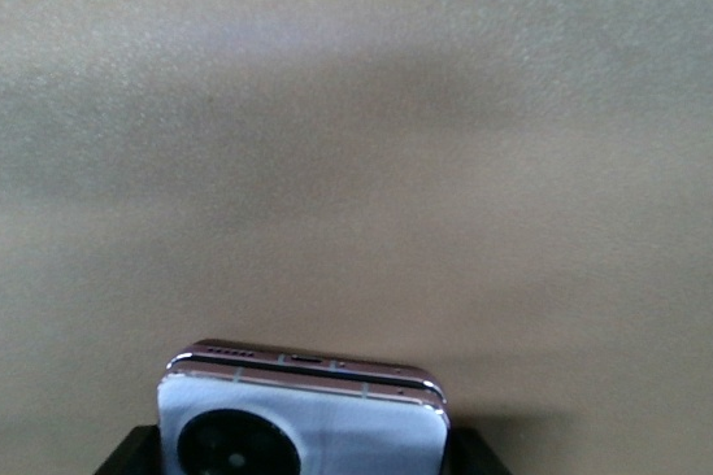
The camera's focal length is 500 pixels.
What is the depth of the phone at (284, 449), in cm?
13.0
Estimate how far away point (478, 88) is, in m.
0.108
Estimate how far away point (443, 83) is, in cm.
10.9
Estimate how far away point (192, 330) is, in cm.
13.8
